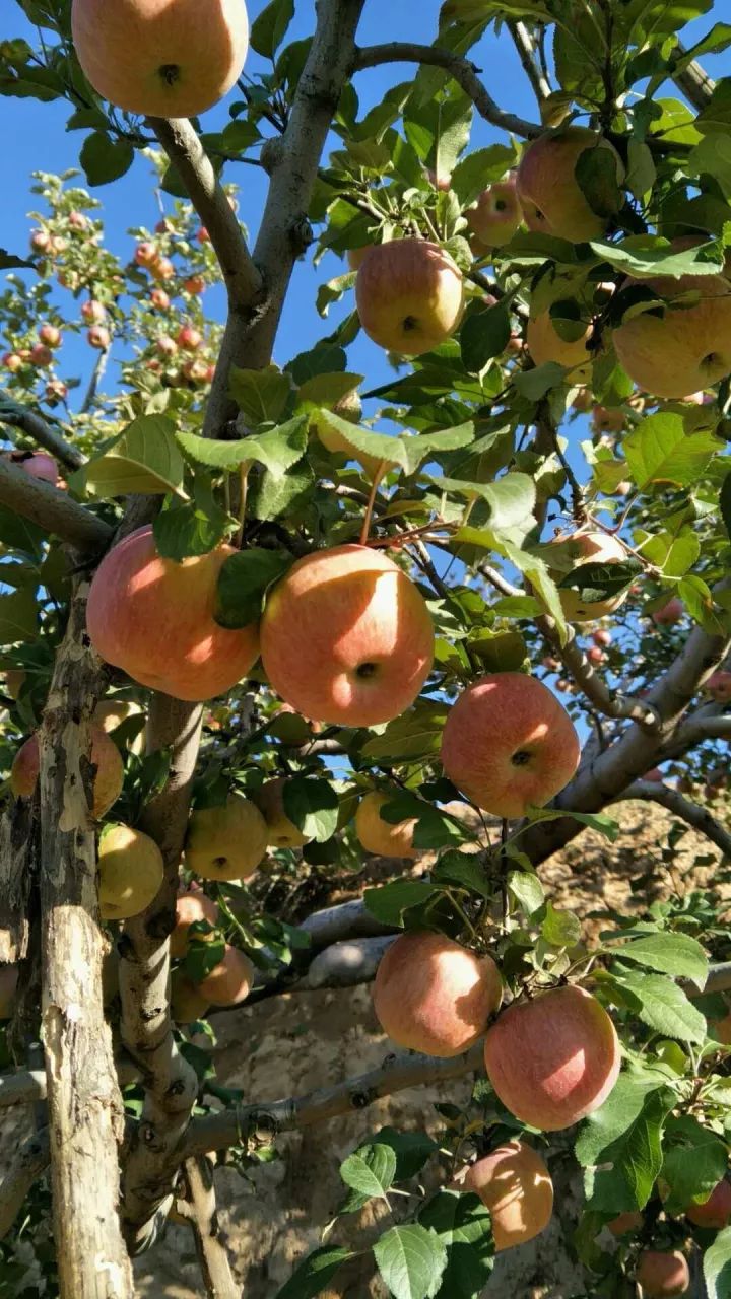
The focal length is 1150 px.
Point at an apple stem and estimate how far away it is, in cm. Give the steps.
Location: (373, 501)
Endpoints: (360, 544), (383, 460)
Span in the image = sqrt((383 - 360)**2 + (544 - 460)**2) = 87 px
Real span ~ 3.9 cm
Depth = focal length * real span / span in the image = 1150 * 3.9 / 87 = 51.6 cm
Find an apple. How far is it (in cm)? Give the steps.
Location: (347, 636)
Endpoints: (327, 550), (369, 725)
Span in the image = sqrt((369 - 327)**2 + (725 - 550)**2) = 180 px
Real span ~ 8.1 cm
Depth = focal length * real span / span in the image = 1150 * 8.1 / 180 = 51.8 cm
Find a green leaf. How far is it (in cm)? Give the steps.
Location: (135, 462)
Endpoints: (73, 485), (176, 445)
Span in the image = sqrt((176 - 73)**2 + (485 - 445)**2) = 110 px
Real span ~ 4.7 cm
Depth = focal length * real span / span in the image = 1150 * 4.7 / 110 = 49.1 cm
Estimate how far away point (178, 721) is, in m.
0.727
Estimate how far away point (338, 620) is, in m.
0.506
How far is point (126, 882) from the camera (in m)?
0.754
